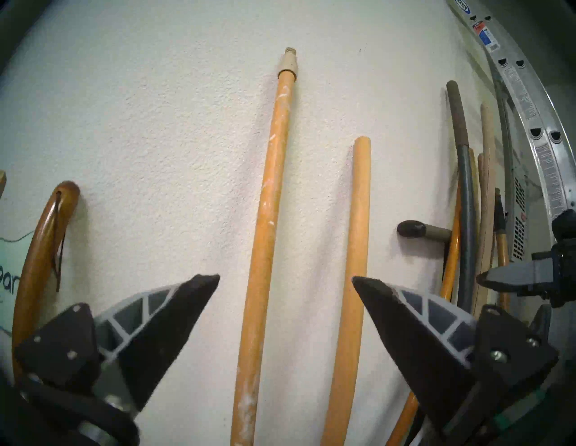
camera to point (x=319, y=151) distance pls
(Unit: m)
0.371 metres

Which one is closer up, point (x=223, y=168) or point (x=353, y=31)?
point (x=223, y=168)

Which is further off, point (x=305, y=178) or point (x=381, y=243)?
point (x=381, y=243)

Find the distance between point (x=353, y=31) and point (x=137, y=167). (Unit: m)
0.507 metres

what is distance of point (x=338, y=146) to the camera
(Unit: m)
0.388 metres

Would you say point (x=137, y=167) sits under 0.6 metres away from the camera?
yes

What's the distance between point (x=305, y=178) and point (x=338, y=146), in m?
0.095 metres

